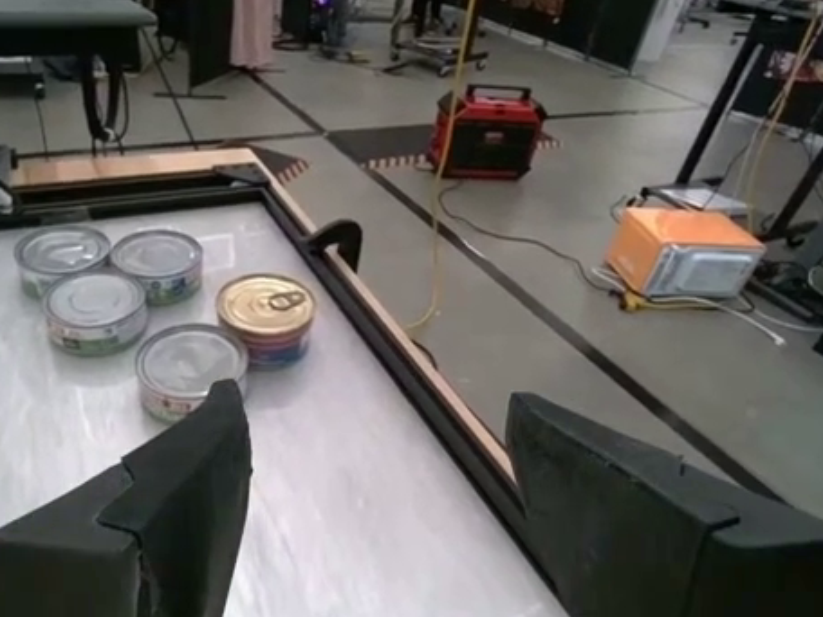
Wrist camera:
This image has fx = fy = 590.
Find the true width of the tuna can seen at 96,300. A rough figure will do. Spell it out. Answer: seventy-nine millimetres
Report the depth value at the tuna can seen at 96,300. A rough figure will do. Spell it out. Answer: five hundred three millimetres
